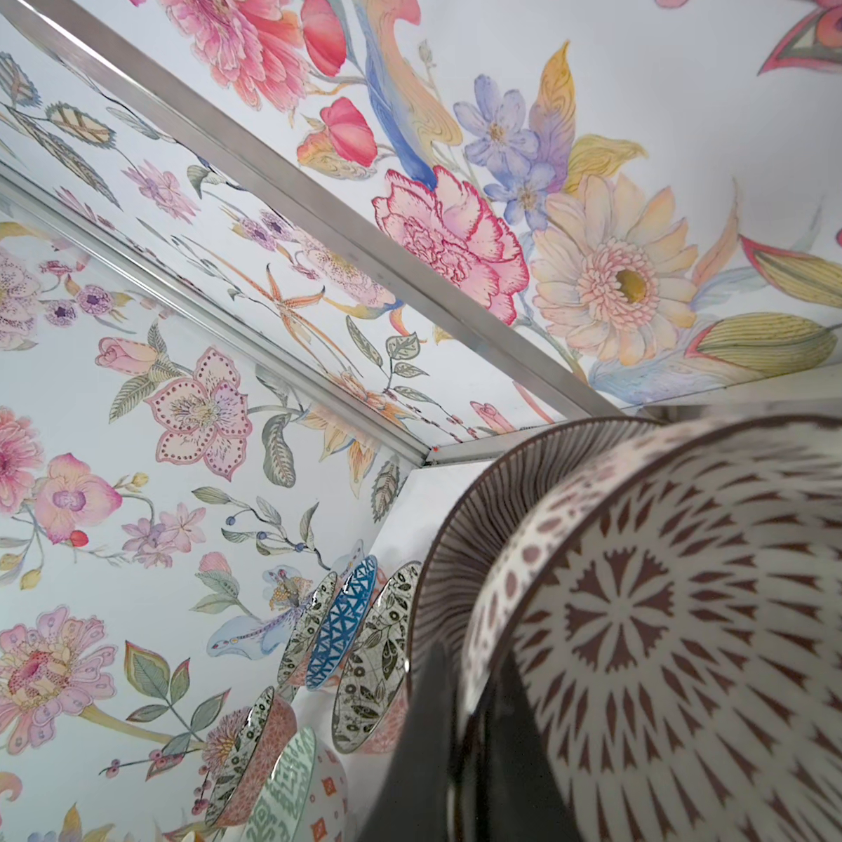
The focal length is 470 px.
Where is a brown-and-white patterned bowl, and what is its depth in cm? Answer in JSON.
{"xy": [544, 460], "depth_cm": 12.8}
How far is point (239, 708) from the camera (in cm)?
65.7
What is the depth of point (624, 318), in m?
0.30
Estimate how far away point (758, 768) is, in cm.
11.8
